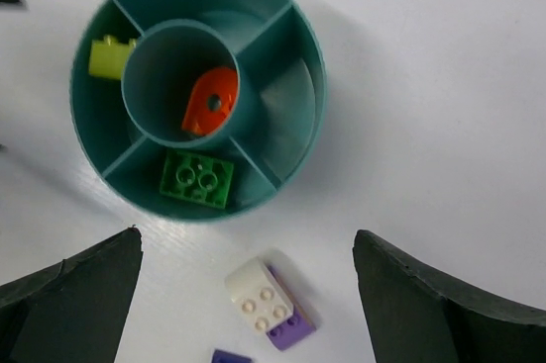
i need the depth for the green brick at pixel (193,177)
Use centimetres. In this image, the depth of the green brick at pixel (193,177) is roughly 26.9 centimetres.
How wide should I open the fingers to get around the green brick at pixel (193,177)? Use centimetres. The green brick at pixel (193,177) has a width of 3.2 centimetres.
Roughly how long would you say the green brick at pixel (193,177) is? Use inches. The longest visible dimension of the green brick at pixel (193,177) is 1.8 inches.
